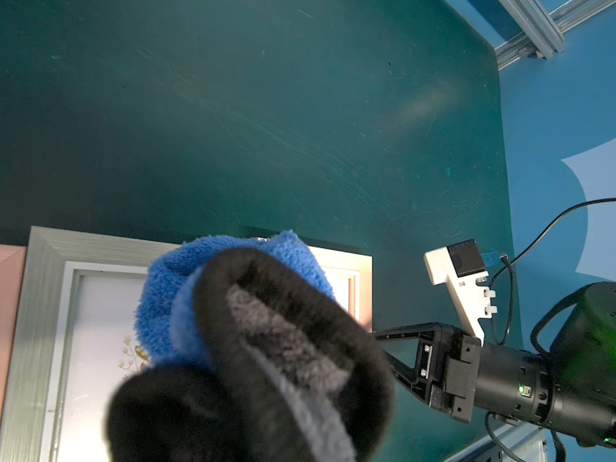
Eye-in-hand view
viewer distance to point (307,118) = 0.30 m
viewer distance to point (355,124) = 0.34 m
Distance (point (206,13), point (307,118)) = 0.13 m
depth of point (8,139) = 0.17 m
